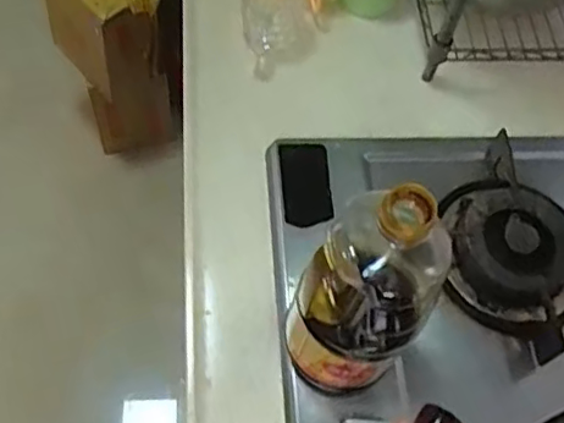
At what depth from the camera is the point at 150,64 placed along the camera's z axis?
1.495 m

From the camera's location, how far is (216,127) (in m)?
0.912

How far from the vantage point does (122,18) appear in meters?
1.318

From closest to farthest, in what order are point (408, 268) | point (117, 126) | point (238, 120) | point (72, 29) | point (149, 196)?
point (408, 268) < point (238, 120) < point (72, 29) < point (117, 126) < point (149, 196)

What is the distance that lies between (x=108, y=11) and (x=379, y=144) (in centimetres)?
73.4

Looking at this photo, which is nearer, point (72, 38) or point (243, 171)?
point (243, 171)

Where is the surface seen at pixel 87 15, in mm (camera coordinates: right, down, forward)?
(-355, -357, 1228)

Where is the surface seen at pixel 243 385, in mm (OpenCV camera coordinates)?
(-55, 241, 987)

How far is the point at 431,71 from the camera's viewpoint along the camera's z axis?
0.864 m

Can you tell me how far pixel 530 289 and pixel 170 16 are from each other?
3.075ft

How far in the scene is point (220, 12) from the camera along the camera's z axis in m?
0.908

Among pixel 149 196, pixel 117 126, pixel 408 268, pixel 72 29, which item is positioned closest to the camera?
pixel 408 268

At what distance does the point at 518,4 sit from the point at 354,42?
208 mm

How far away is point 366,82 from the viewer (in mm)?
902

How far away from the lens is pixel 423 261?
0.538 m

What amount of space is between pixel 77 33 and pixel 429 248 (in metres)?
0.980

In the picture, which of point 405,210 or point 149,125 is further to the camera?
point 149,125

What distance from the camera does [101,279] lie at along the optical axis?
84.91 inches

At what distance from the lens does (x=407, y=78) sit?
89.2 cm

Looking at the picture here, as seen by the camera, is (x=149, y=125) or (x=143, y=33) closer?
(x=143, y=33)

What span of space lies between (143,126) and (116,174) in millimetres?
227

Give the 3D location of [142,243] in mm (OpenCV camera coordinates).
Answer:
(-422, 96, 2086)

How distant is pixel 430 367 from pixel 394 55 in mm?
415
